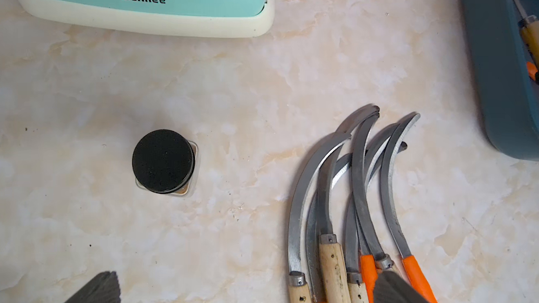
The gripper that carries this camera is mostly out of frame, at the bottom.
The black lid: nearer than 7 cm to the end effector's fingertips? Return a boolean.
False
